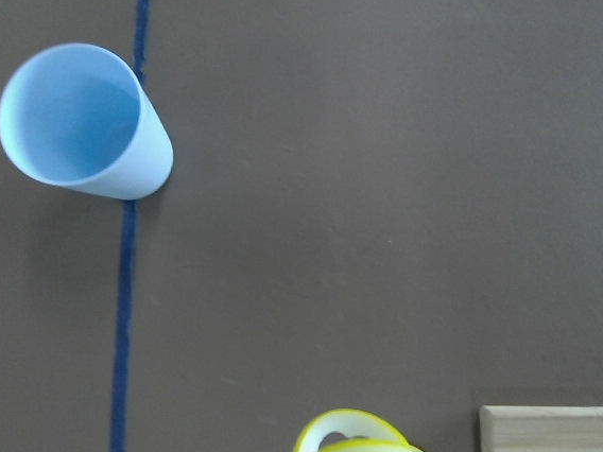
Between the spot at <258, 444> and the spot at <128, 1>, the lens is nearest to the spot at <258, 444>.
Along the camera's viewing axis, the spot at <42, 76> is 28 cm out.
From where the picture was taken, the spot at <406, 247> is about 32 cm away.
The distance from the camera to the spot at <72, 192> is 34 cm.
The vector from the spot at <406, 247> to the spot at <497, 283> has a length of 6 cm.
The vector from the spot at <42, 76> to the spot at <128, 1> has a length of 12 cm.
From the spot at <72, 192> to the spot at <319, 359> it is 20 cm.
